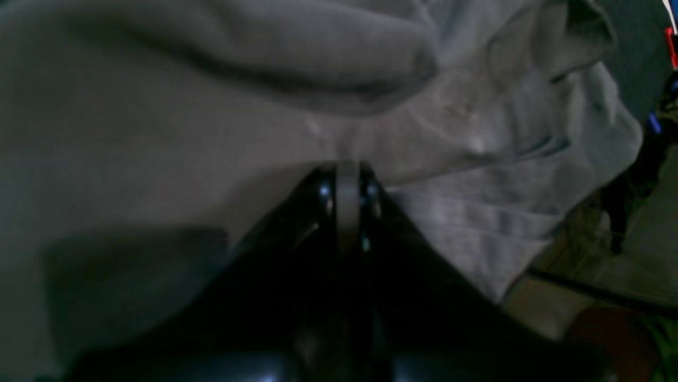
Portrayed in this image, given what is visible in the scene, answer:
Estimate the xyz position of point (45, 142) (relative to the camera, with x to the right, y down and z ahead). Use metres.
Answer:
(-0.075, -0.013, 0.071)

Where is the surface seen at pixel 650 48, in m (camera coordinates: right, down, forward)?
(0.304, -0.144, 0.279)

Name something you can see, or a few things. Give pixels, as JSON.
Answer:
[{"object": "T-shirt", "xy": [212, 133]}]

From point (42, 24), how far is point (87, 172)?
0.120 feet

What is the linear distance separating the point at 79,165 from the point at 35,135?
0.036 ft

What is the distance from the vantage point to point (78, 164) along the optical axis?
7.6 cm

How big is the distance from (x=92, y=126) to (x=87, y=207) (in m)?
0.022

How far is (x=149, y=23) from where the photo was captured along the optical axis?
78 mm

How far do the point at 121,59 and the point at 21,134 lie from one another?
0.030 meters

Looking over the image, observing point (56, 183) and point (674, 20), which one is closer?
point (56, 183)

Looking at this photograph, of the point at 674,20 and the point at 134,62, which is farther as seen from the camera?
the point at 674,20

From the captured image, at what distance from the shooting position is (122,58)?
78 millimetres

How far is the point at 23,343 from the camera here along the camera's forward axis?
0.069 metres

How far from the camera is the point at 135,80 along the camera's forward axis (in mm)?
81

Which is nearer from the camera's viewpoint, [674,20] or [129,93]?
[129,93]

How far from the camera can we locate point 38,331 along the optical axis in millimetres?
70

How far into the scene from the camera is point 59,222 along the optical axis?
7.4cm

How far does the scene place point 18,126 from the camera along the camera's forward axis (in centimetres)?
6.8
